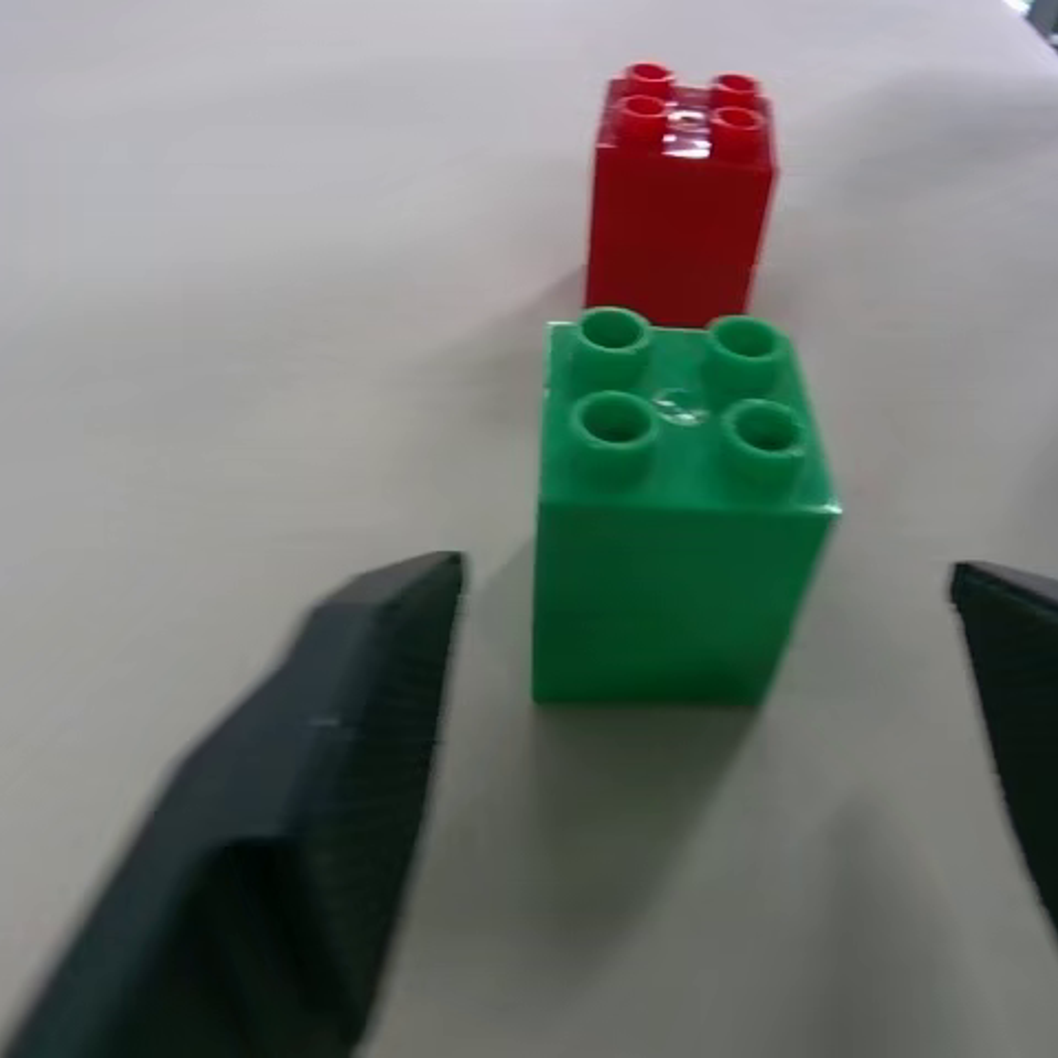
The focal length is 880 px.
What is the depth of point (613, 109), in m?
0.154
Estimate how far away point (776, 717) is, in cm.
11.3
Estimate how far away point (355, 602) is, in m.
0.082
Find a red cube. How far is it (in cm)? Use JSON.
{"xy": [682, 192], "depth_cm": 15.5}
